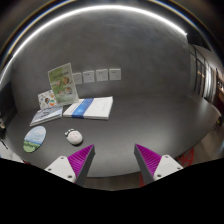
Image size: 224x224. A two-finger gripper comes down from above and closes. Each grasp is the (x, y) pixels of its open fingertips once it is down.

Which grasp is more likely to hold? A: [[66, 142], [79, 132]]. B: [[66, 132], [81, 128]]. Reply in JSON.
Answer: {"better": "A", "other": "slips"}

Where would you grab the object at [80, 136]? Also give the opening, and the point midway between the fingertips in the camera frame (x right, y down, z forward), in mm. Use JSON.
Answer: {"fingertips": [[66, 140], [83, 135]], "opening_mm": 86, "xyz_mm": [-169, 117, 355]}

